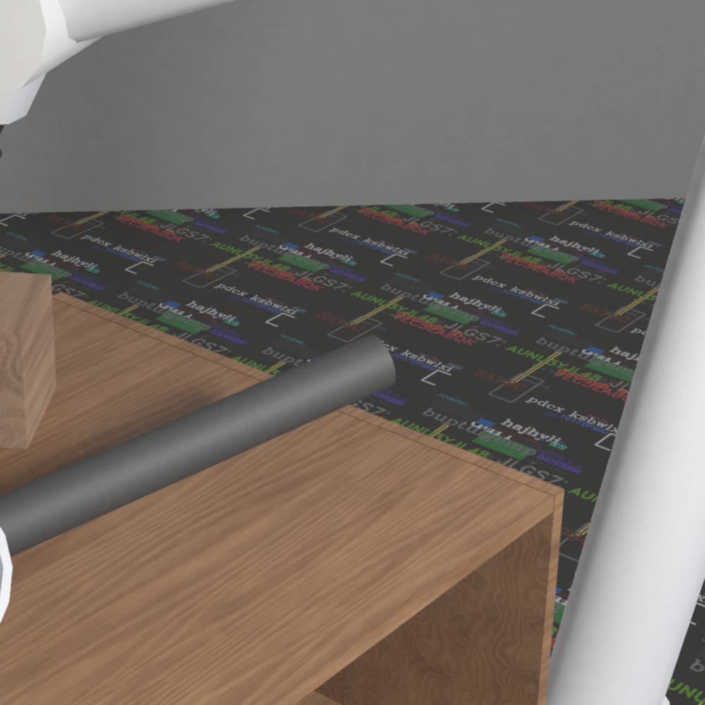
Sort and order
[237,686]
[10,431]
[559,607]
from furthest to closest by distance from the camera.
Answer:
[559,607] → [10,431] → [237,686]

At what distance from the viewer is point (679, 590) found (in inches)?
45.53

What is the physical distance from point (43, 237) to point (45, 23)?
3302 mm

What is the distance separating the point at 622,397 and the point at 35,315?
9.780 feet

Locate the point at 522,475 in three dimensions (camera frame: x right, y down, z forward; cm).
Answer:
(7.1, 5.2, 83.7)

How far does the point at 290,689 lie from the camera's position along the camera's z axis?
0.70 meters

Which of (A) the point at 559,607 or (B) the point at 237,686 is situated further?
(A) the point at 559,607

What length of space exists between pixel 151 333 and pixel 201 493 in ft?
0.49

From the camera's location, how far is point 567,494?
343.7cm

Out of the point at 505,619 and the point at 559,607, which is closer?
the point at 505,619

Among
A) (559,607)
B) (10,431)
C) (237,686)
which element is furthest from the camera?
(559,607)

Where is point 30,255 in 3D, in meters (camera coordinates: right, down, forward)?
(-0.687, -0.207, 4.260)

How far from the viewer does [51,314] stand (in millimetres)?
876

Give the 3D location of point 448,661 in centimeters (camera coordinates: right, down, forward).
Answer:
(4.3, 13.9, 89.6)

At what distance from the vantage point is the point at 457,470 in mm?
841

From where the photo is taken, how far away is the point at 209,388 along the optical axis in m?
0.90

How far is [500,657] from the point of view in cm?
87.5

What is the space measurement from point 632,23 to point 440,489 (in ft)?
12.26

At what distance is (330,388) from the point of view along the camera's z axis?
0.77m

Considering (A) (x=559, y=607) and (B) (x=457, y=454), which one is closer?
(B) (x=457, y=454)

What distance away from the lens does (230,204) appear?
451.5 cm

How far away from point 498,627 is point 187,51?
3.58m

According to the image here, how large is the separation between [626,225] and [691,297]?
11.357 feet
